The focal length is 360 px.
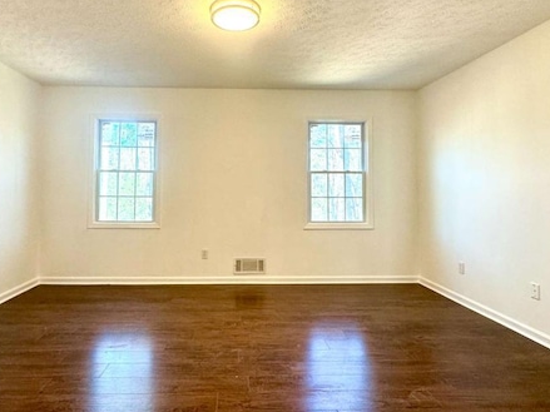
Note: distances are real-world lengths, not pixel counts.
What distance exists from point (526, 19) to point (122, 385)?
3.80m

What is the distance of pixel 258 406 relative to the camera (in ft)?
6.70

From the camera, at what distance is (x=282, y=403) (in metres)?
2.08

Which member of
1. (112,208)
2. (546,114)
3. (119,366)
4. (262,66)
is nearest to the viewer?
(119,366)

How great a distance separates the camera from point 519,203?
10.8 feet

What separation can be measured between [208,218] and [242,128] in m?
1.24

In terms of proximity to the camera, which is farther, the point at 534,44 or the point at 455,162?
the point at 455,162

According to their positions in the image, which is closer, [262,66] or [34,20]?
[34,20]

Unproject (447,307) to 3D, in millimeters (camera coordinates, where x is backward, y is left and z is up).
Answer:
(-3965, -1724, -1007)

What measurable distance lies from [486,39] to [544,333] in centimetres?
242

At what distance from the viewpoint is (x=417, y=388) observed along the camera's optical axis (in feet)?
7.56

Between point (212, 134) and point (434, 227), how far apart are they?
2958 mm

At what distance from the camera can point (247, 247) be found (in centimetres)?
469

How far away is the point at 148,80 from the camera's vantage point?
413 centimetres

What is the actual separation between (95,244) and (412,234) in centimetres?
408

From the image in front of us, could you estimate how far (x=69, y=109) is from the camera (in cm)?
430

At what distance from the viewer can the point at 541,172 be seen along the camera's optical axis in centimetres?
303

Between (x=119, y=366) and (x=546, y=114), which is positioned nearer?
(x=119, y=366)

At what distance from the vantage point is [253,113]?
463 centimetres

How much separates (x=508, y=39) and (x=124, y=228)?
4.43m

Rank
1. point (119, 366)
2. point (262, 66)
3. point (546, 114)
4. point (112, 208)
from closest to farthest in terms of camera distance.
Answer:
1. point (119, 366)
2. point (546, 114)
3. point (262, 66)
4. point (112, 208)

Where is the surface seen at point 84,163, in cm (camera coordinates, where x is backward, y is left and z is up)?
(-437, 242, 55)

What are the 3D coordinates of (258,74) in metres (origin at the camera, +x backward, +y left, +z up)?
(-4.01, 0.20, 1.49)
